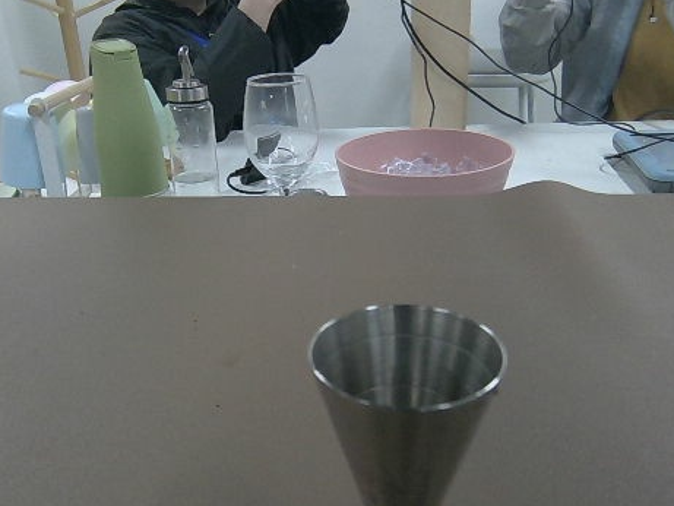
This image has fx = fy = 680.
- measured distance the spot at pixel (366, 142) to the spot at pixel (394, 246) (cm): 35.0
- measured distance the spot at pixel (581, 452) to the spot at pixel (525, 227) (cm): 26.2
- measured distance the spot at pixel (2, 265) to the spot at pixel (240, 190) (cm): 46.0
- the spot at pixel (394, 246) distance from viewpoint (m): 0.516
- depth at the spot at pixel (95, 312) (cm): 43.4
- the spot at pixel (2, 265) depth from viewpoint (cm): 50.8
